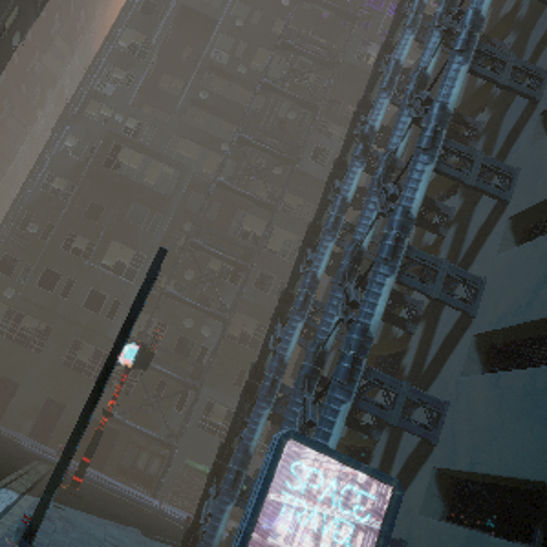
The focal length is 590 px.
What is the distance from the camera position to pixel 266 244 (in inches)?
1525

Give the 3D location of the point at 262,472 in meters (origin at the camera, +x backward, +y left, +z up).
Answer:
(-7.38, 0.20, -2.48)

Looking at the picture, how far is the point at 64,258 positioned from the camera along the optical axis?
3457 centimetres

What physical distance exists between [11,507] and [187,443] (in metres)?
21.9

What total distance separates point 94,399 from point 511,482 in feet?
23.9

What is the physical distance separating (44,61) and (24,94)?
19.3ft

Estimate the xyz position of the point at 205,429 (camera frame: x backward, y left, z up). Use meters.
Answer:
(-35.53, 4.36, -9.49)

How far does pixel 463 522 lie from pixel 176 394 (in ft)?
77.0

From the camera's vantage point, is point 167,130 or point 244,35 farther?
point 244,35

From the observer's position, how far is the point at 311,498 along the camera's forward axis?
1206 cm

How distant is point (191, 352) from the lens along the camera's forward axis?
117 feet

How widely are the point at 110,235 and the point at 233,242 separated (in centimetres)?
764

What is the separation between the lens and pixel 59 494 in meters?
17.3

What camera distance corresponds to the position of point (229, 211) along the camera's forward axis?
3845cm

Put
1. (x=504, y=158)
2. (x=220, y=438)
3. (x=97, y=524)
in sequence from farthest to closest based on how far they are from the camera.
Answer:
(x=220, y=438) → (x=504, y=158) → (x=97, y=524)

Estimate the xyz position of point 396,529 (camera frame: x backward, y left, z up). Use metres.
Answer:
(-13.03, -2.41, -5.38)

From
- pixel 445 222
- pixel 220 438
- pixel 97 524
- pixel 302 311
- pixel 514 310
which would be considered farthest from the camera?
pixel 220 438

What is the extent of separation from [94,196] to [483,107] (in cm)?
2488

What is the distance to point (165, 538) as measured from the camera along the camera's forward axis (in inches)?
753

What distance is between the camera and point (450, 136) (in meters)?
18.5

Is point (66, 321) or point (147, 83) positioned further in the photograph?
point (147, 83)

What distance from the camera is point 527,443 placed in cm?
1072

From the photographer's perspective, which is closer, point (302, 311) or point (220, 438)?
point (302, 311)
